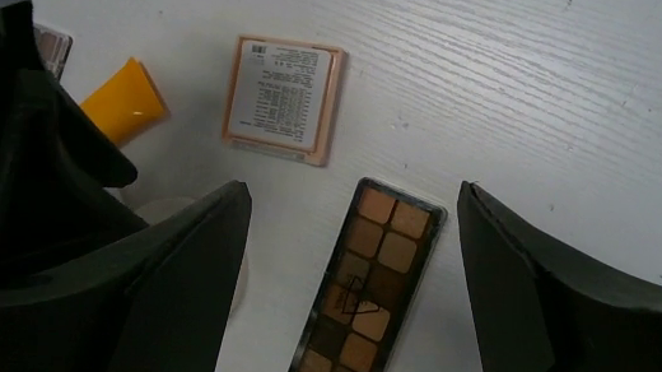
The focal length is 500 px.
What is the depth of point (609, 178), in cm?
25.5
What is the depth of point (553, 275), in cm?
8.1
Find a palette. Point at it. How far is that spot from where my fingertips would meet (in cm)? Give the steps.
Where the fingertips would meet: pixel (353, 194), depth ≈ 14.9 cm
Palette: pixel (390, 232), depth ≈ 28.1 cm
Ahead = object depth - fingertip depth = 28.1 - 14.9 = 13.2 cm
Right of the fingertips ≈ 1.5 cm
Down from the fingertips ≈ 3.6 cm
Distance = √(ahead² + right² + down²) = √(13.2² + 1.5² + 3.6²) = 13.8 cm
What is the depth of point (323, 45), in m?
0.292
